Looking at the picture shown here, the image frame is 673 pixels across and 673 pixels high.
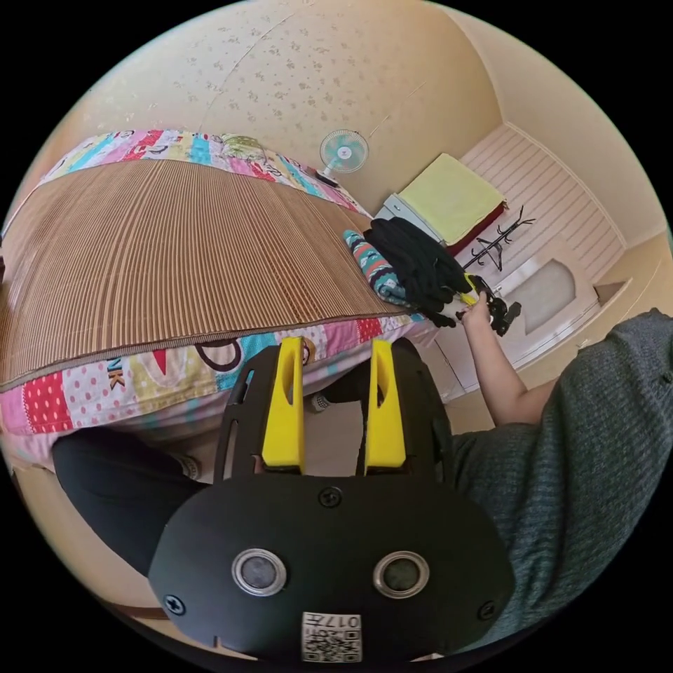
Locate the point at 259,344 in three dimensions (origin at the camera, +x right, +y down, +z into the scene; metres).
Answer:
(-0.140, 0.002, 0.329)

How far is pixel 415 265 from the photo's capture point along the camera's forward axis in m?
0.613

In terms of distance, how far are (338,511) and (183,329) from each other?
32.9 cm

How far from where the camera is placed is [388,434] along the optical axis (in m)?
0.069

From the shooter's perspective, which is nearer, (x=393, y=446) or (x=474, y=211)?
(x=393, y=446)

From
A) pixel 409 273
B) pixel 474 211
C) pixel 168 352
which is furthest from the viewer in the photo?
pixel 474 211

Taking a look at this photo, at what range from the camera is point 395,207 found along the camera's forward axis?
2.020 m

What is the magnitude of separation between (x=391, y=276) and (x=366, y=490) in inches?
27.31

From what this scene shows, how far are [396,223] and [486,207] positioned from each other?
1.757 m

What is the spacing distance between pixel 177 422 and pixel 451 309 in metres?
1.012

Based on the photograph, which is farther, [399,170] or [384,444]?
[399,170]

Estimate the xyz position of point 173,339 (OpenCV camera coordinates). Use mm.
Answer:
(-249, -6, 234)

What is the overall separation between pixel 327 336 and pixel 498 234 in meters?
2.473

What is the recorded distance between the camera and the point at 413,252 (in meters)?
0.616

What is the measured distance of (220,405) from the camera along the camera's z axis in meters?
0.298

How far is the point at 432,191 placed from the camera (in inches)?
67.57

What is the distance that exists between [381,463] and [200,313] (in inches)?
13.59

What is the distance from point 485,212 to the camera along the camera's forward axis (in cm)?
144.9

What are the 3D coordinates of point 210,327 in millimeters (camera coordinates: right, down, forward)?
(-211, -27, 284)

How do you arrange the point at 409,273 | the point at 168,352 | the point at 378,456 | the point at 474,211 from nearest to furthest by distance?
the point at 378,456 → the point at 168,352 → the point at 409,273 → the point at 474,211

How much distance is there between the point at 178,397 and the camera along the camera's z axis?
231mm

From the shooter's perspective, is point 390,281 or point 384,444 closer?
point 384,444

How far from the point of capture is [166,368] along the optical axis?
8.60 inches
